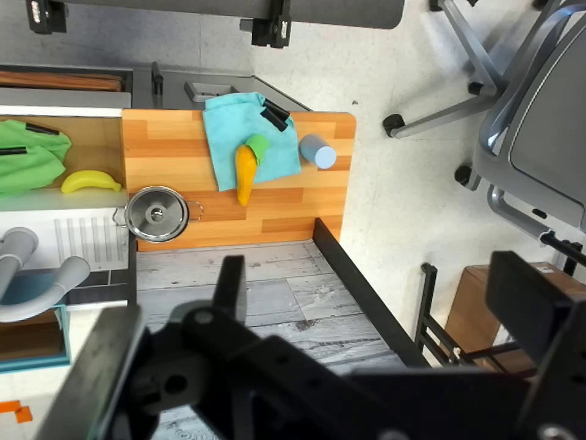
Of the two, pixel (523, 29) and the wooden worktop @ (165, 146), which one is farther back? Pixel (523, 29).
